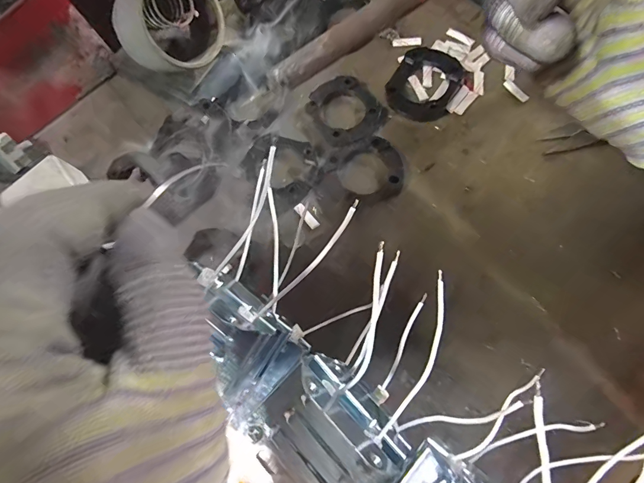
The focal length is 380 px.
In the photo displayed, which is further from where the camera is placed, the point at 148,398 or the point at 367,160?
the point at 367,160

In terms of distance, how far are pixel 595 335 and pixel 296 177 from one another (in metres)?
0.225

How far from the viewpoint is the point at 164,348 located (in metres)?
0.101

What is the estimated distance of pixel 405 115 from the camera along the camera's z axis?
302 mm

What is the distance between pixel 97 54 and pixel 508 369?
0.403 meters

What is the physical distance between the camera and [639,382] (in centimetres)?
22.9

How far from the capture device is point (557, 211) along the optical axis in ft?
0.881

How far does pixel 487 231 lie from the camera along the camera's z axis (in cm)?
26.8

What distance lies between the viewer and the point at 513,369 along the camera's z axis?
0.776 feet

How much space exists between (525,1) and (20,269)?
0.194 meters

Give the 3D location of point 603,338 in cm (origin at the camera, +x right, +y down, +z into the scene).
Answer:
(17.5, 6.1, 23.7)

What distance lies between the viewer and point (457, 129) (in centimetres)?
29.5

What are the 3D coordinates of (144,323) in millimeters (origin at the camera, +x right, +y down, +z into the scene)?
(-48, 22, 103)

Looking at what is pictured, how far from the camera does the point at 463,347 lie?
0.245 metres

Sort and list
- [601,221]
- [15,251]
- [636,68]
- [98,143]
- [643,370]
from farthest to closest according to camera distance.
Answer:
[98,143]
[601,221]
[643,370]
[636,68]
[15,251]

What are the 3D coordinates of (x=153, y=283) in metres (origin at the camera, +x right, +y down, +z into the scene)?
(-0.048, 0.012, 0.108)

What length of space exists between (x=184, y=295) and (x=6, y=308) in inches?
1.62

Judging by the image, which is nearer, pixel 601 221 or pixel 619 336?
pixel 619 336

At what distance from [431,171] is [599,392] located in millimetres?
176

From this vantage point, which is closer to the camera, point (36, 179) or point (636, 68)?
point (636, 68)

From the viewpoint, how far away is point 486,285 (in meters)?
0.256

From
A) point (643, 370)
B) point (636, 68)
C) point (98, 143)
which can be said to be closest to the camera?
point (636, 68)

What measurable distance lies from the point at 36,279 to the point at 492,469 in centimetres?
24.1
